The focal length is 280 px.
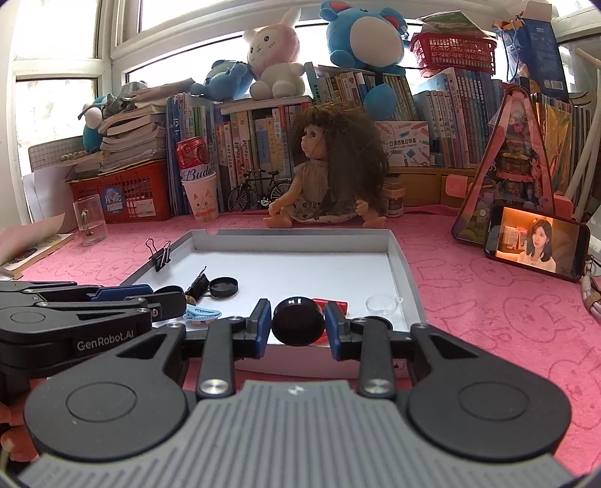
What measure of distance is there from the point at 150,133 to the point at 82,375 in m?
0.65

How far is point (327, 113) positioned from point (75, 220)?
0.79 meters

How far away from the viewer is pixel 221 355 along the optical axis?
71 mm

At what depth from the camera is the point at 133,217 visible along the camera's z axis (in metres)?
0.65

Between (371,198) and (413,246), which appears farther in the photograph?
(371,198)

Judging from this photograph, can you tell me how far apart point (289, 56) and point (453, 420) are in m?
0.72

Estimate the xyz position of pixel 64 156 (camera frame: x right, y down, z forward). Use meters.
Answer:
(-0.677, -0.242, 0.582)

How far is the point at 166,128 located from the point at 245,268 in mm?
444

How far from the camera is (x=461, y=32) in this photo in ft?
1.31

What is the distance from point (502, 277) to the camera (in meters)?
0.28

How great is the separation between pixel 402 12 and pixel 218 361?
856 mm

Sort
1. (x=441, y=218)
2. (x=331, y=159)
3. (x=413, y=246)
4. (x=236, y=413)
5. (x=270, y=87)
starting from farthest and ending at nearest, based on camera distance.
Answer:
(x=270, y=87)
(x=441, y=218)
(x=331, y=159)
(x=413, y=246)
(x=236, y=413)

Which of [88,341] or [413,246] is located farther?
[413,246]

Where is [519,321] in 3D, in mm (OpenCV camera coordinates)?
(221, 81, 204)

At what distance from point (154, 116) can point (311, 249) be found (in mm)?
493

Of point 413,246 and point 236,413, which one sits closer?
point 236,413

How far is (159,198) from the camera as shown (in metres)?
0.62

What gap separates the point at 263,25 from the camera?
24.49 inches

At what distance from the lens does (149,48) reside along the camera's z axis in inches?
27.14

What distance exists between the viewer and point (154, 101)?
0.57 metres

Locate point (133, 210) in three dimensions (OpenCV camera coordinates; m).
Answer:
(-0.428, -0.076, 0.643)

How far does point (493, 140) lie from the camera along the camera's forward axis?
30.1 centimetres

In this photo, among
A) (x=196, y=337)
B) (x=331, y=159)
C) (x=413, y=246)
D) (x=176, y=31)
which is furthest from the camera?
(x=176, y=31)
